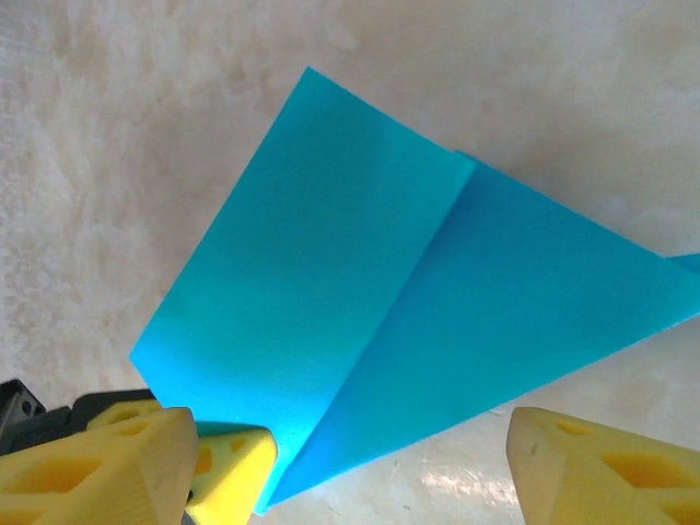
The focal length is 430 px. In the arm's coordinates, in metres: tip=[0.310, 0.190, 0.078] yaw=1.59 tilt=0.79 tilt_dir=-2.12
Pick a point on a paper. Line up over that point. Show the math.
Paper: pixel (416, 317)
Going straight down, the gripper lands at: (462, 372)
Offset right in the image ≈ -0.012 m
Offset up in the image ≈ 0.016 m
Image right, in the arm's axes = (cos(yaw), sin(yaw)) = (cos(1.59), sin(1.59)) = (-0.019, 1.000)
Image up, in the arm's axes = (-sin(yaw), cos(yaw)) = (-1.000, -0.019)
Move = offset right × image right + offset up × image up = -0.012 × (-0.019, 1.000) + 0.016 × (-1.000, -0.019) = (-0.016, -0.012) m
Goal = tip + move = (0.310, 0.190) + (-0.016, -0.012) = (0.294, 0.178) m
Length of the move = √((-0.016)² + (-0.012)²) = 0.02000 m
Lined up before moving (within 0.02 m)? 0.02000 ≥ 0.02, so no
